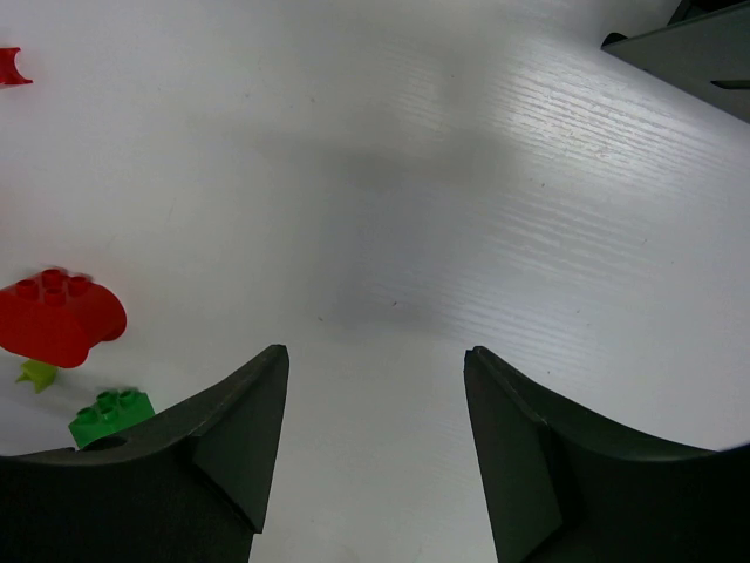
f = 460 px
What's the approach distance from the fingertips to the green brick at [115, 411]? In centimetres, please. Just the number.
4
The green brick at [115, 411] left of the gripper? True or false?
True.
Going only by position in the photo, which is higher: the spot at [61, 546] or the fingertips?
The fingertips.
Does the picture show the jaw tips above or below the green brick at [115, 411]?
Above.
